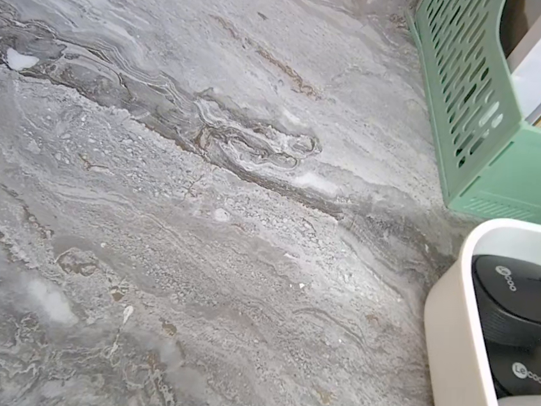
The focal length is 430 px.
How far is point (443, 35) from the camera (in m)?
0.404
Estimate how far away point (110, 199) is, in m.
0.270
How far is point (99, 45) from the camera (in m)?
0.329
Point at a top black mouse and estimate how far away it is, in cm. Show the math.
Location: (537, 311)
Endpoints: (536, 265), (536, 346)
Size in pixels = 346 - 265 = 81 px
Actual size ≈ 4.8 cm
Distance from the camera = focal length * actual size / size in pixels = 430 * 4.8 / 81 = 25.5 cm
